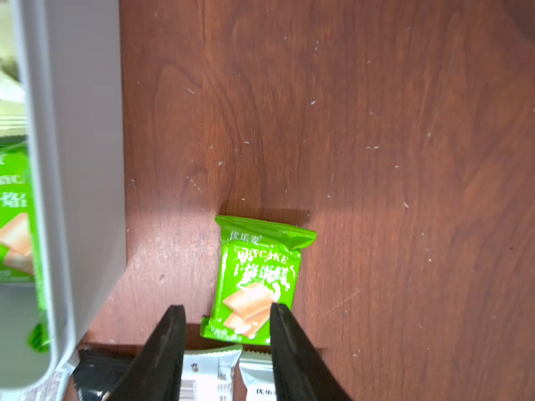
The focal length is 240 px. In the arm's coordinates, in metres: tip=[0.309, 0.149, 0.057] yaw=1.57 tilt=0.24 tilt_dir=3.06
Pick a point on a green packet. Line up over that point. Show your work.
Green packet: at (255, 281)
Where the gripper would land: (232, 272)
Error right in the picture ≈ 0.013 m
Error up in the picture ≈ -0.005 m
Picture right, in the arm's axes = (cos(yaw), sin(yaw)) = (cos(1.57), sin(1.57)) = (0.001, 1.000)
Picture up, in the arm's axes = (-sin(yaw), cos(yaw)) = (-1.000, 0.001)
Move = error right · picture right + error up · picture up = 0.013 · (0.001, 1.000) + (-0.005) · (-1.000, 0.001) = (0.005, 0.013) m
New position = tip + move = (0.309, 0.149) + (0.005, 0.013) = (0.314, 0.162) m
Distance to move = √(0.005² + 0.013²) = 0.014 m
Lined up already (within 0.02 m)? 0.014 < 0.02, so yes
